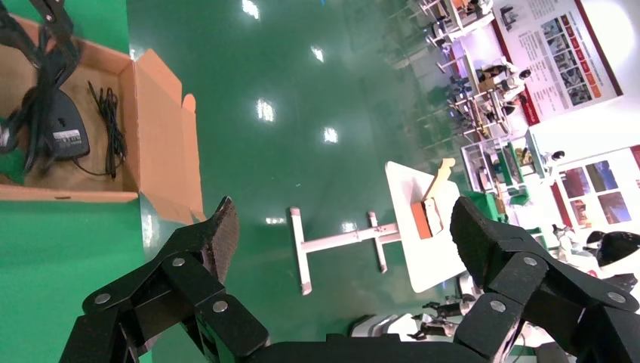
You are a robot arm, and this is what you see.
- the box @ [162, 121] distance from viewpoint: 63.1 cm
